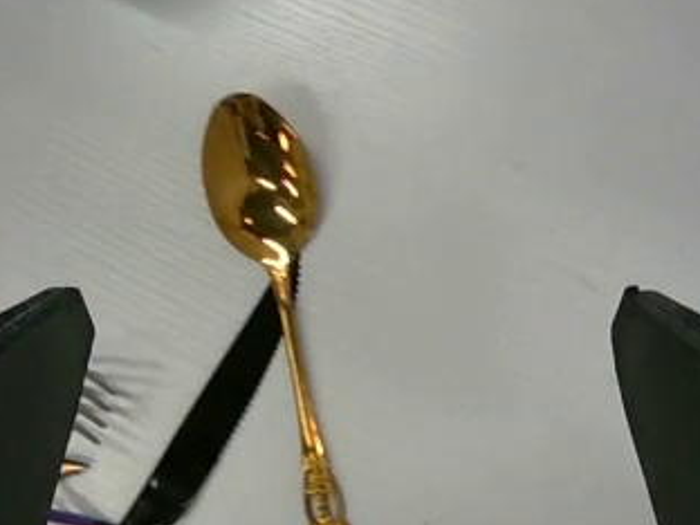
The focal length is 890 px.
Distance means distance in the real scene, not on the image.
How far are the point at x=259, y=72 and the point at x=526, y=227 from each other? It comes to 0.121 meters.
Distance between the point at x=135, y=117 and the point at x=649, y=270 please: I'd say 0.210 meters.
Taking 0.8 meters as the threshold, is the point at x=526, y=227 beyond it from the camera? Nope.
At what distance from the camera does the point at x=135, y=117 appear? Close to 0.354 meters.
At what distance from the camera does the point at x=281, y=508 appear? Roughly 0.351 meters.
